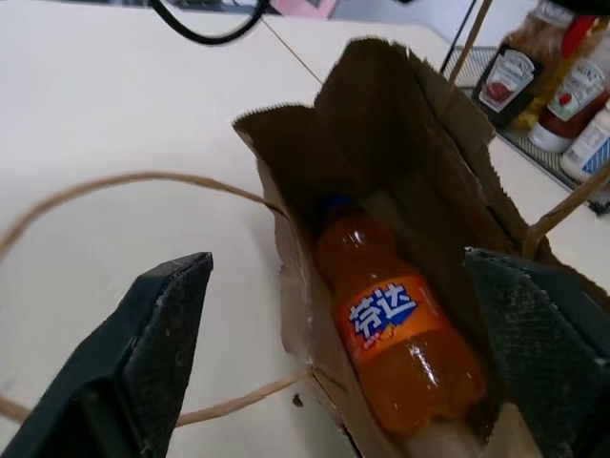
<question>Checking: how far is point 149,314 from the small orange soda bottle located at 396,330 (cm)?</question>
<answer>14.9 centimetres</answer>
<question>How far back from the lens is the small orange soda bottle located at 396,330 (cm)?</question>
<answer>19.0 centimetres</answer>
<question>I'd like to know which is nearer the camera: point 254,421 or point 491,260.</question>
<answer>point 491,260</answer>
